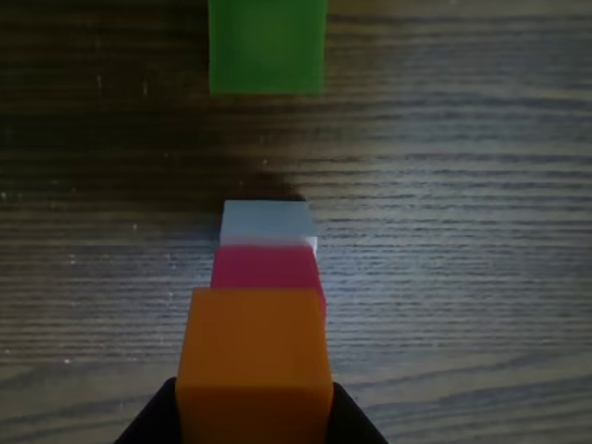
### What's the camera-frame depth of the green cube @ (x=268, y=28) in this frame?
4.1 inches

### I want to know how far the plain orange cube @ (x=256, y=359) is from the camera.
3.3 inches

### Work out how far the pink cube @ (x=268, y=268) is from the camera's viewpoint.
4.5 inches

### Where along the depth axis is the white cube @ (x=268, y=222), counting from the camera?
5.3 inches

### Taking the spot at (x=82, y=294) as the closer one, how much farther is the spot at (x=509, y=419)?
1.5 inches

